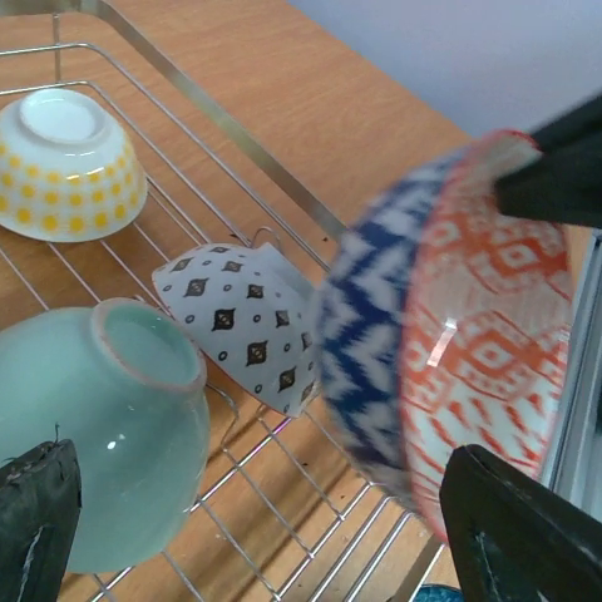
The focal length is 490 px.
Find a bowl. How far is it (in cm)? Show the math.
Location: (55, 174)
Endpoints: (5, 228), (113, 119)
Apparent span = sqrt((113 - 5)**2 + (228 - 119)**2) = 153 px
Actual span ~ 10.3 cm
Distance = focal length * actual span / apparent span = 490 * 10.3 / 153 = 33.0 cm
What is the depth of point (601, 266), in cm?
62.2
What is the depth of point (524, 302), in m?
0.179
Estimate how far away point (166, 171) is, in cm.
44.0
